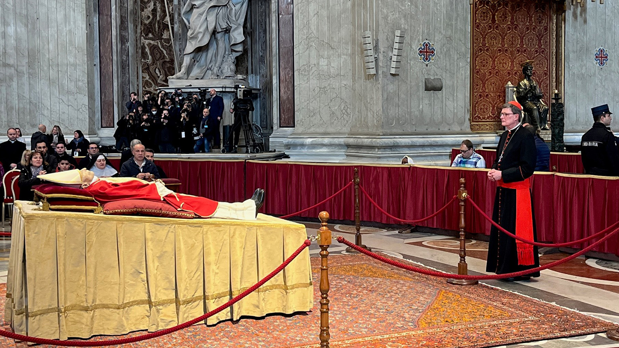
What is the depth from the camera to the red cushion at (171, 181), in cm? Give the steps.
Opposite edges: (159, 178), (181, 182)
Physical span parallel to the image plane ≈ 30.7 cm
Span in the image = √((181 − 159)² + (182 − 178)²) = 22 px
Focal length ≈ 770 px
Distance from the camera = focal length × physical span ÷ span in the image = 770 × 30.7 ÷ 22 = 1074.5 cm
